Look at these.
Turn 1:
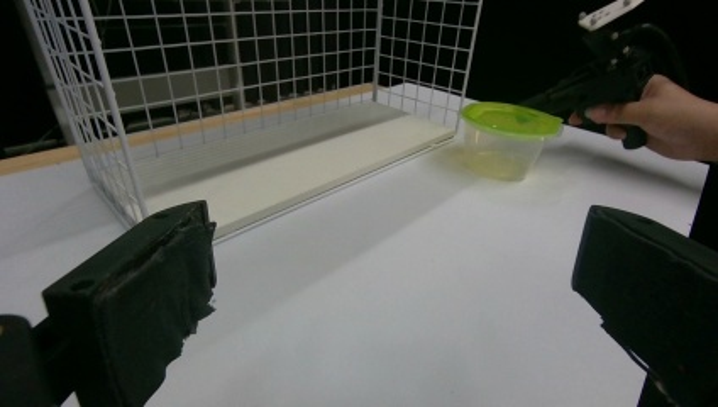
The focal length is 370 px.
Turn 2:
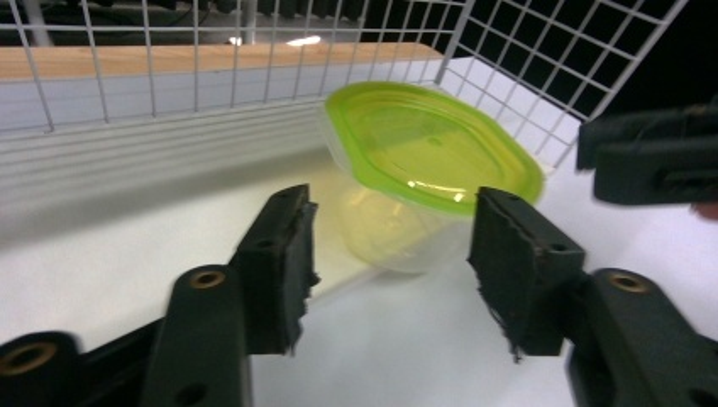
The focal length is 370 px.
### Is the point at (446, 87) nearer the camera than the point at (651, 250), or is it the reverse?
The point at (651, 250) is nearer the lens.

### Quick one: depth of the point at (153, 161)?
It's 0.198 metres away.

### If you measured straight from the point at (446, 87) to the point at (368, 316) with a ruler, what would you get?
Looks like 0.304 metres.

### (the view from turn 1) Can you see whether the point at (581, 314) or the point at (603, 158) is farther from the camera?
The point at (603, 158) is further.

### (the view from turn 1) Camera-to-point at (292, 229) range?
The camera is 0.310 metres from the point at (292, 229).

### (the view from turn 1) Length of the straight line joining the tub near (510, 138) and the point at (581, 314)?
I'd say 0.190 metres.

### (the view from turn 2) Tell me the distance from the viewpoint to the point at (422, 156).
About 0.163 metres from the camera.

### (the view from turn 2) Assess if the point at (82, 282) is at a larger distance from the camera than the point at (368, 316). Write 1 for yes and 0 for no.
0

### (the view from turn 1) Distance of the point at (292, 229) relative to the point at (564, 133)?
That's roughly 0.467 metres.

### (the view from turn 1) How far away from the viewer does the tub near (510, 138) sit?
Looks like 0.373 metres.

